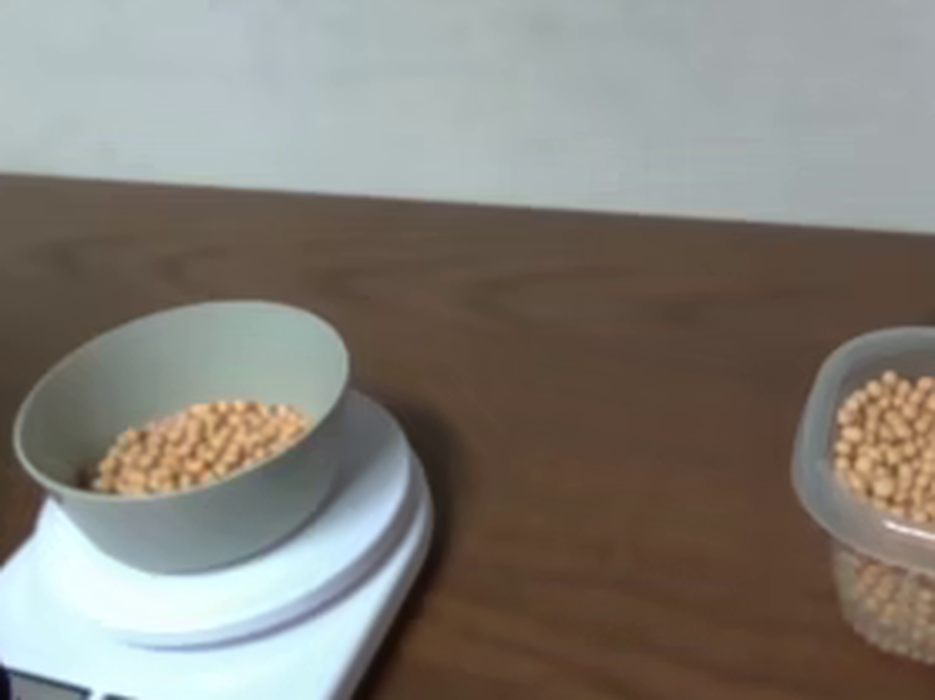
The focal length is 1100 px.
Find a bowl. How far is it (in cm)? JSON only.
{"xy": [220, 348], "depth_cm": 44.5}
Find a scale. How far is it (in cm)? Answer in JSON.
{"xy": [183, 674], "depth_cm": 36.0}
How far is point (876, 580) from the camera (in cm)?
34.4
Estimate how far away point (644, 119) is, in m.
0.631
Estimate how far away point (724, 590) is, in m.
0.400
